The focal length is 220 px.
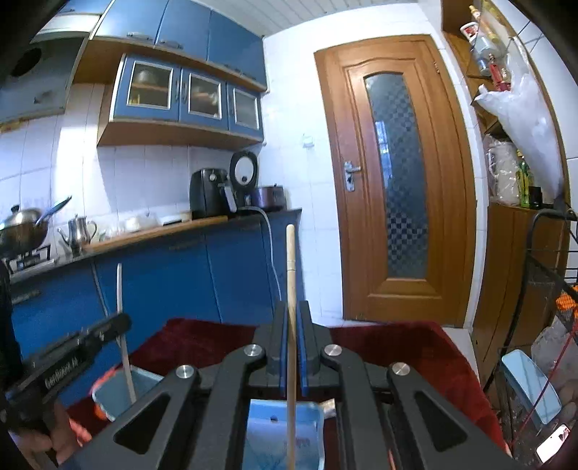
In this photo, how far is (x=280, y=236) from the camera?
1316mm

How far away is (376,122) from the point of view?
1.071m

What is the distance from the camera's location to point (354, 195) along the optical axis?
49.06 inches

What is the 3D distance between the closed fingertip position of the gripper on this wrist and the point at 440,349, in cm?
28.9

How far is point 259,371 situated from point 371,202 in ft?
4.196

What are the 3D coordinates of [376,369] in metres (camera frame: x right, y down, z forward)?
(0.034, 0.046, 0.072)

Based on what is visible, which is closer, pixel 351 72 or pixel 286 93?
pixel 351 72

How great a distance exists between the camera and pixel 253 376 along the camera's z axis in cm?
7.0

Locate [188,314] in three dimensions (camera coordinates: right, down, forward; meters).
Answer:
(-0.393, 0.245, 0.771)

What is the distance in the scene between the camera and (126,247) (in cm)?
56.2

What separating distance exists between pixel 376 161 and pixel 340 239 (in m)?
0.531

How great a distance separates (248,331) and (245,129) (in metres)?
1.329

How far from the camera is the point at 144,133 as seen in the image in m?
0.836

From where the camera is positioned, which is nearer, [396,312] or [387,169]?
[387,169]

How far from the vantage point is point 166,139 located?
3.327ft

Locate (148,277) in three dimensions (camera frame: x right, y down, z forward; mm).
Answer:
(-473, 87, 631)

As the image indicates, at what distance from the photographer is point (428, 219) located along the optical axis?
107.1cm

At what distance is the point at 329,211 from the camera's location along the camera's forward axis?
1.383 metres

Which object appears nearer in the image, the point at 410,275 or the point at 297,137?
the point at 410,275

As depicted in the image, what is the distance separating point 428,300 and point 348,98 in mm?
1337

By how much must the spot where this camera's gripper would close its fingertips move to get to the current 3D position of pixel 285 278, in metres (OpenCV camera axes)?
(-0.028, 0.136, 1.236)

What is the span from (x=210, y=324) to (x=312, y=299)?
121.8 cm

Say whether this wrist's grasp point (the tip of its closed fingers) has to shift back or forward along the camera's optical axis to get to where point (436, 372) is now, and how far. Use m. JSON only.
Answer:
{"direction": "forward", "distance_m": 0.087}

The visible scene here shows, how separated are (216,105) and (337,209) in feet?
3.256

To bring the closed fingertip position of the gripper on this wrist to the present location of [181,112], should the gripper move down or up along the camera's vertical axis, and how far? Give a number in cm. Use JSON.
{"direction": "up", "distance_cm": 73.9}
